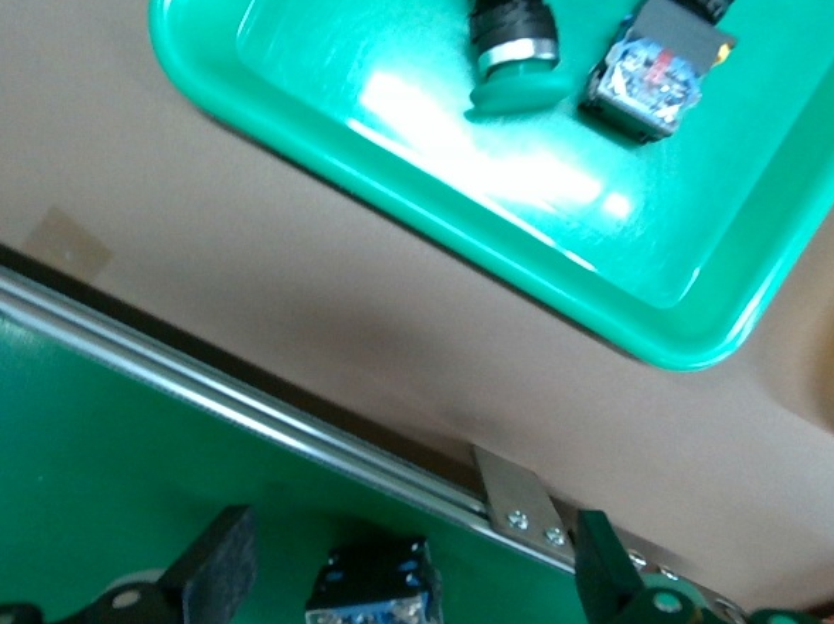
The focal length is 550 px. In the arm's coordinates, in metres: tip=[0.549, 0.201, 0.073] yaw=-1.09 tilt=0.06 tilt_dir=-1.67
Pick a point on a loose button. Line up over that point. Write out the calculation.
Loose button: at (371, 611)
Where the gripper would land: (420, 504)
Offset right in the picture ≈ -0.014 m
Offset up in the picture ≈ -0.019 m
Picture right, in the arm's axes = (cos(yaw), sin(yaw)) = (cos(-1.09), sin(-1.09)) = (0.462, -0.887)
Picture up, in the arm's axes = (-sin(yaw), cos(yaw)) = (0.887, 0.462)
Move = offset right × picture right + offset up × picture up = -0.014 × (0.462, -0.887) + (-0.019) × (0.887, 0.462) = (-0.023, 0.004) m
Target = tip + move = (0.549, 0.201) + (-0.023, 0.004) = (0.526, 0.205) m
Distance to move = √((-0.023)² + 0.004²) = 0.023 m
Lined up before the move (within 0.02 m)? 0.023 ≥ 0.02, so no
